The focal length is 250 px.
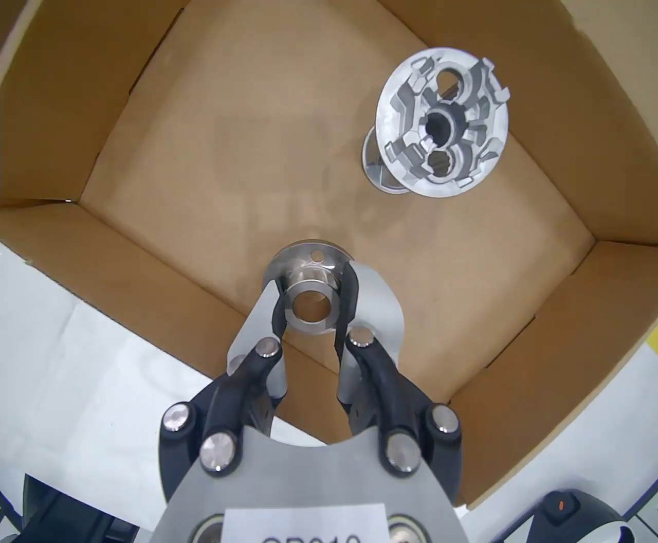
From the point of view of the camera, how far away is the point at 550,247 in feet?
0.60

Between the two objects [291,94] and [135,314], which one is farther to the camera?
[291,94]

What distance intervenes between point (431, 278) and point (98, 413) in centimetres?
30.9

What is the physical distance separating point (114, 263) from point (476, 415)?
275mm

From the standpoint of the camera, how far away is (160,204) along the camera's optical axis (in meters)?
0.17

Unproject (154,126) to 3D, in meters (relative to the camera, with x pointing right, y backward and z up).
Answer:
(-0.110, -0.153, 0.091)

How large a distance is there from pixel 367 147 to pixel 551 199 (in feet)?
0.48

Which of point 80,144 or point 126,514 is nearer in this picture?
point 80,144

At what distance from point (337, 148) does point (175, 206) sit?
0.12m

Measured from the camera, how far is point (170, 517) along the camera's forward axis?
0.04 meters

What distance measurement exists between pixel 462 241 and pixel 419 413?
0.15 m

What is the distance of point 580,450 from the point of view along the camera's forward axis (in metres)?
0.28

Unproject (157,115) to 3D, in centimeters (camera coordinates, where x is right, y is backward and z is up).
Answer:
(-10.8, -15.2, 9.8)

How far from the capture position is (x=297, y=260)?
0.411ft

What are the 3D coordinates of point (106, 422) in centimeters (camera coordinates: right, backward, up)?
(-19.7, -20.9, -14.1)

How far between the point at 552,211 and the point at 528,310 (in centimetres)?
8.1

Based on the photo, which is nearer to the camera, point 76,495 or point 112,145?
point 112,145

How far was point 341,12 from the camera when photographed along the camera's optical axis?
14.6 centimetres

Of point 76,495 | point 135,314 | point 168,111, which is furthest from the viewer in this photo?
point 76,495

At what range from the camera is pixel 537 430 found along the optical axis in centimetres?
14.6

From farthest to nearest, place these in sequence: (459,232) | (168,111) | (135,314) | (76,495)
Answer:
(76,495) > (459,232) > (168,111) > (135,314)

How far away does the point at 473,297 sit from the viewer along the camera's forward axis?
0.19 meters

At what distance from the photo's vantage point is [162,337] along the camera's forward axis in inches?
5.01
